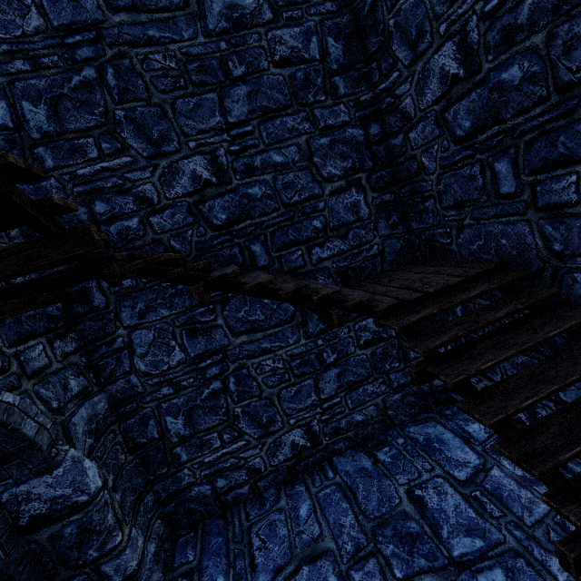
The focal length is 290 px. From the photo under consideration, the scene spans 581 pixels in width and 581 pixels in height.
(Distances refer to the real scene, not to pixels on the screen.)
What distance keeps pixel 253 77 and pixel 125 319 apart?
4354 mm

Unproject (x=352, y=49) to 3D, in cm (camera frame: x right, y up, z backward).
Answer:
(105, 405, -489)

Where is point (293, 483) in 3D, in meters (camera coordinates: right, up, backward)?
(0.06, -3.64, -5.48)

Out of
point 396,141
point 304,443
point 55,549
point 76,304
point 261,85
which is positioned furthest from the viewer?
point 304,443

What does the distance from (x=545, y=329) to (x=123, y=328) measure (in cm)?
546

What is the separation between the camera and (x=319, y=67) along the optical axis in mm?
4848

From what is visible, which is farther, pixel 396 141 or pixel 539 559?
pixel 396 141

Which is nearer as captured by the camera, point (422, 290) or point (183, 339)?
point (422, 290)

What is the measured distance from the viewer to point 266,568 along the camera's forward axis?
4199 millimetres

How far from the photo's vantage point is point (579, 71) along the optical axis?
8.45ft

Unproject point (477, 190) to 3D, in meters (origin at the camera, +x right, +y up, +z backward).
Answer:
(2.53, 1.35, -3.91)

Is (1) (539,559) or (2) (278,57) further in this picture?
(2) (278,57)

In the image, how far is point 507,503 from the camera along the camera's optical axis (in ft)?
13.2

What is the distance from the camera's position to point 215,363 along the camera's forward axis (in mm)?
5016

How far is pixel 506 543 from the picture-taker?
360cm

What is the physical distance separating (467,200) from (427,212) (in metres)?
0.86

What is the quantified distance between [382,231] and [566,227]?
2.68 m

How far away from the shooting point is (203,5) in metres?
4.37

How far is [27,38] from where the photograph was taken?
3.94m

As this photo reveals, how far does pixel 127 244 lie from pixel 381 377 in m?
5.15

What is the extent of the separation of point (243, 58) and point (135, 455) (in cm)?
659

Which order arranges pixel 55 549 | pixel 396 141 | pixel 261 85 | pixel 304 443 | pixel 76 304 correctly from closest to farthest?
pixel 55 549, pixel 76 304, pixel 261 85, pixel 396 141, pixel 304 443

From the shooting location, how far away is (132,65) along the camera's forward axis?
4.25m
